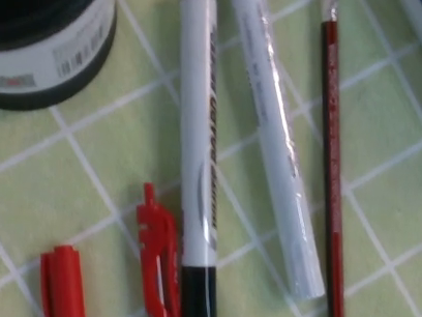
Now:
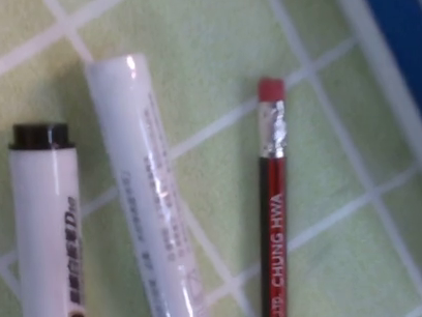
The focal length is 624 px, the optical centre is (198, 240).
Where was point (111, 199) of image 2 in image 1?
[232, 44]
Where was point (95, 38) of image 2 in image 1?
out of view
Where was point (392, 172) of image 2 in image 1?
[403, 45]
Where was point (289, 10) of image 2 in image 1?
out of view
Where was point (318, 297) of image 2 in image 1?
[358, 123]
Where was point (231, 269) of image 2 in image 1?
[303, 97]
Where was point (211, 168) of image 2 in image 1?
[292, 32]
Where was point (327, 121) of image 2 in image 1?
[362, 10]
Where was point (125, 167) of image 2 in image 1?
[247, 12]
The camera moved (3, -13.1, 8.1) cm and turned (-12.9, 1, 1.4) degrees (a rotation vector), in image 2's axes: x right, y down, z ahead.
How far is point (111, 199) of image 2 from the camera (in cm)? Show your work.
In image 1: (232, 44)
Lens distortion: small
With the camera's turn undone = (232, 44) rotated by (12.9, -1, -1.4) degrees = (217, -126)
Shift in y = -126 − 199 = -325 px
Pixels from centre = -126 − 240 = -366 px
Depth = (focal length × move down − pixels from centre × move ahead) ÷ shift = (624 × (-13.1) − (-366) × 8.1) ÷ (-325) = (-8174.4 − (-2964.6)) ÷ (-325) = -5209.8 ÷ (-325) = 16.0 cm
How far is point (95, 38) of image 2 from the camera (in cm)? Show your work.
In image 1: out of view, so can't triangulate
Estimated depth ≈ 15.3 cm
